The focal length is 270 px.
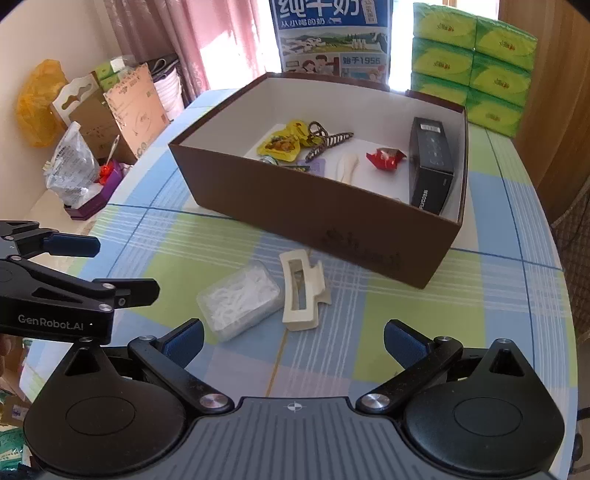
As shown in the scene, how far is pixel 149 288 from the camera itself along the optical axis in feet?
0.54

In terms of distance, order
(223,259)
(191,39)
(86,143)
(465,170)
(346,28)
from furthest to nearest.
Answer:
1. (191,39)
2. (86,143)
3. (346,28)
4. (223,259)
5. (465,170)

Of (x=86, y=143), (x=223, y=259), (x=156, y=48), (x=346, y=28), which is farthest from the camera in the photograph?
(x=156, y=48)

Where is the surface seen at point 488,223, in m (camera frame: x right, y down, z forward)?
(0.278, -0.046, 0.323)

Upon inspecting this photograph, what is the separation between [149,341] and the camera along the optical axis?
84 millimetres

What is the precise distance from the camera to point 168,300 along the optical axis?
1.045ft

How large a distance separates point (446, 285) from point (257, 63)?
151.9 cm

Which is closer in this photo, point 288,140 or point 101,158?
point 288,140

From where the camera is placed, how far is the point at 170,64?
1.13 metres

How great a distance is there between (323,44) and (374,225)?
0.40 meters

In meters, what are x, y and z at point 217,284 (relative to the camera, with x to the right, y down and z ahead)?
(-0.085, 0.031, 0.295)

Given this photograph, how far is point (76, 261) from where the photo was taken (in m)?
0.38

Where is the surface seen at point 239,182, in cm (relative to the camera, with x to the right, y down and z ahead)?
(-6.2, -8.2, 29.8)

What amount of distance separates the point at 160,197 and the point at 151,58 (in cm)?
162.8

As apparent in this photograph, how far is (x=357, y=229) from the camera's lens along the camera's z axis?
0.863 feet

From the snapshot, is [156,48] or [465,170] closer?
[465,170]

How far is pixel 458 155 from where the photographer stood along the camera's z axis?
290 mm

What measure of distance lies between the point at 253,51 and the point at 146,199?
1.27m

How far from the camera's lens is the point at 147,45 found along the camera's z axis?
1.20m

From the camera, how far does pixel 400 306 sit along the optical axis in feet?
0.93

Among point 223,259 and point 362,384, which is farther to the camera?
point 223,259

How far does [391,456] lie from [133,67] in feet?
5.23

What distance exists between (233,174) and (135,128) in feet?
3.63
